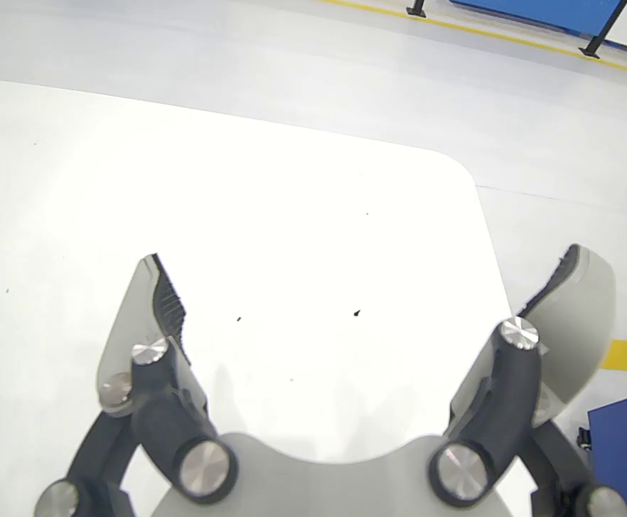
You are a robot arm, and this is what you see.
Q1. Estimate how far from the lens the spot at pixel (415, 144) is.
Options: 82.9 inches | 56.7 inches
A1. 56.7 inches

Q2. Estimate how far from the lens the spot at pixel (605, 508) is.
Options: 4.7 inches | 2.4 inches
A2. 2.4 inches

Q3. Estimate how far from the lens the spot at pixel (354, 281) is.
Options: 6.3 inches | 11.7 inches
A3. 11.7 inches

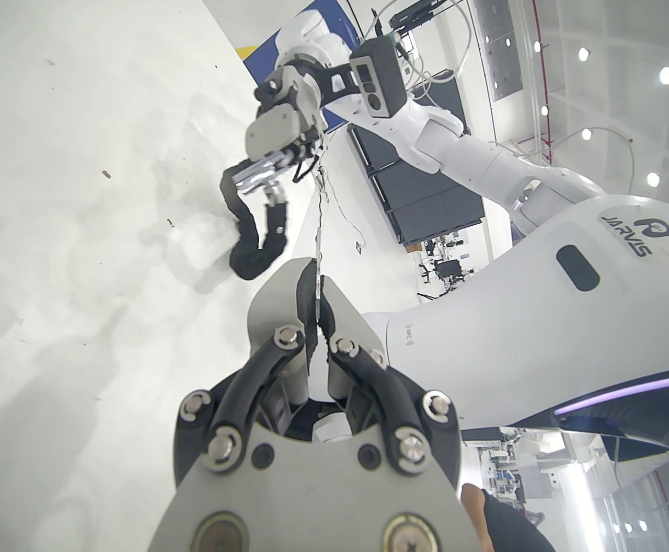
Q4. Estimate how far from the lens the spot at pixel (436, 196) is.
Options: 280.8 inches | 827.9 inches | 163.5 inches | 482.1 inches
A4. 163.5 inches

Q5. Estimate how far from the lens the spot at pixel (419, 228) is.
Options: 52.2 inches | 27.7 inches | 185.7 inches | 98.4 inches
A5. 185.7 inches

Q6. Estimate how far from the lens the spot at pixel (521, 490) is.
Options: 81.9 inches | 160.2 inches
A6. 160.2 inches

